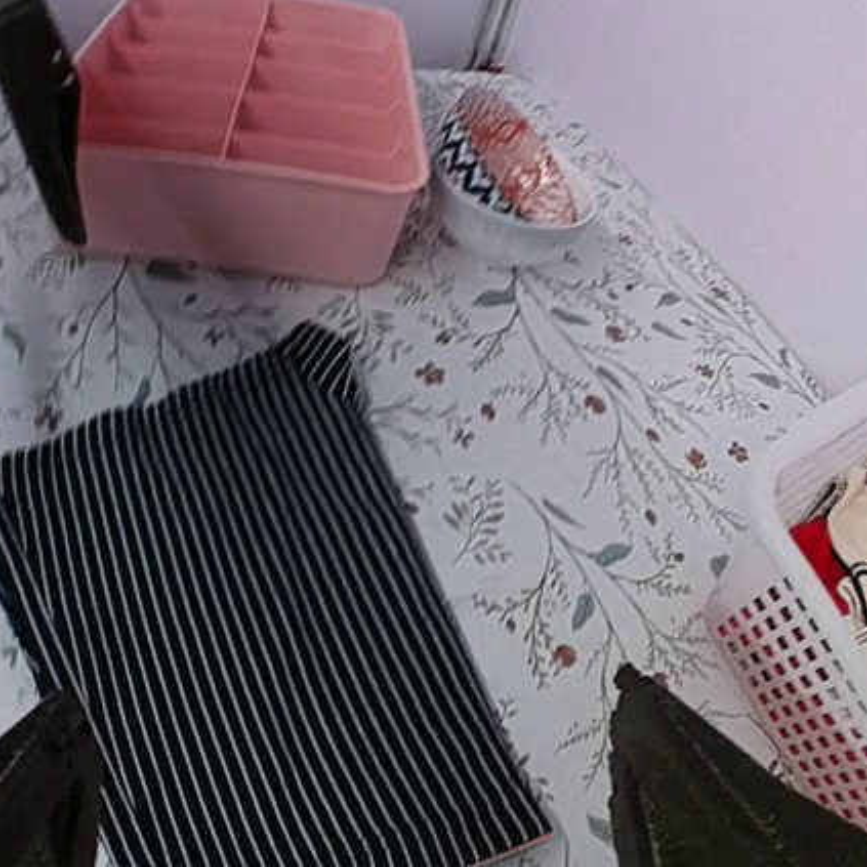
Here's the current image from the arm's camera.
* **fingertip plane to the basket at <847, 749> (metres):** 0.061
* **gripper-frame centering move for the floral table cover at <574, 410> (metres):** right by 0.136, down by 0.103
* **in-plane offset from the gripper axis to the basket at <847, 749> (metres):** right by 0.211, down by 0.147
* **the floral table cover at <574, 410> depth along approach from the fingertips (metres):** 0.288
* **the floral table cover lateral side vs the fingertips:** right
